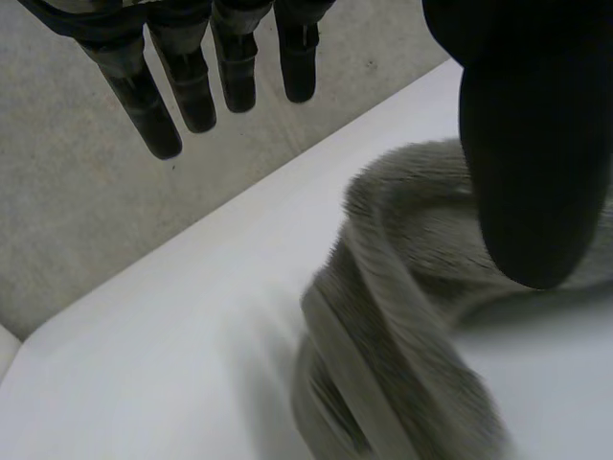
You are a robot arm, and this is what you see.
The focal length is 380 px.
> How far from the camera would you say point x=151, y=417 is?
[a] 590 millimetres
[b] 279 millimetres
[b] 279 millimetres
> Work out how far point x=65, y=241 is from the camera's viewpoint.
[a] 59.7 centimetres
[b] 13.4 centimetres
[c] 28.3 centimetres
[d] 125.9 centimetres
[a] 59.7 centimetres
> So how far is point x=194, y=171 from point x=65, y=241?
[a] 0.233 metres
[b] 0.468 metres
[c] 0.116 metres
[a] 0.233 metres
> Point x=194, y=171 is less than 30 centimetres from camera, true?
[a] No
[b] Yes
[a] No
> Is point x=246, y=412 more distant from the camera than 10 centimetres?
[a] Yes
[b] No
[a] Yes
